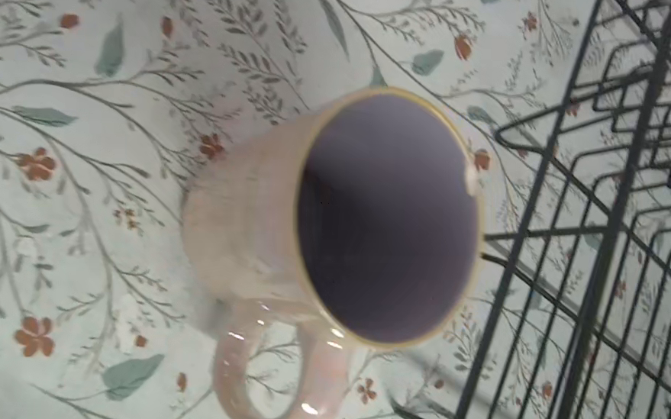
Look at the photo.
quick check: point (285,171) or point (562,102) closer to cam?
The closer one is point (285,171).

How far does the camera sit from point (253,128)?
It's roughly 287 mm from the lens.

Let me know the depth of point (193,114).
The depth is 267 mm.

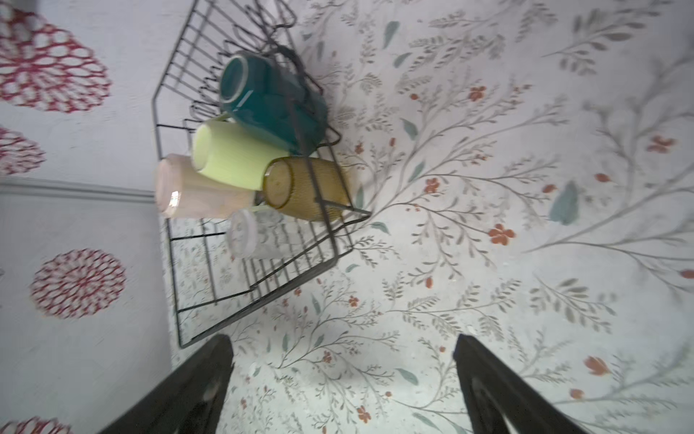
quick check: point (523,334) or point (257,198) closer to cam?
The closer one is point (523,334).

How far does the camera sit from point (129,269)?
It's roughly 730 mm from the lens.

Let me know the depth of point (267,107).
The depth is 247 mm.

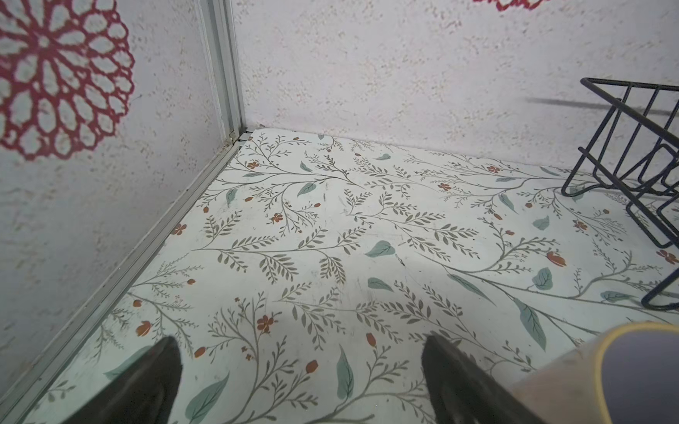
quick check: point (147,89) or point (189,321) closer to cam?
The closer one is point (189,321).

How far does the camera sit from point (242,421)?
It's roughly 165 mm from the lens.

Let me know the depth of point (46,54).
The depth is 174 mm.

